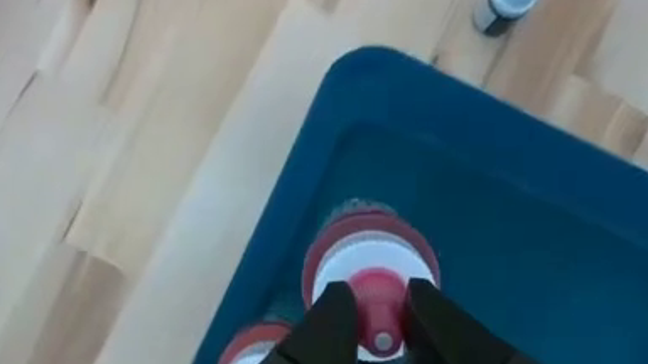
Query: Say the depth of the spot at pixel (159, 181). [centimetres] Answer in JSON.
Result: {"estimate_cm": 24.9}
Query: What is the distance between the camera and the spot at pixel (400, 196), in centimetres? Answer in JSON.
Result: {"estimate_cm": 24.9}
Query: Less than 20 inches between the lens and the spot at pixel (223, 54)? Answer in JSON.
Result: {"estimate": true}
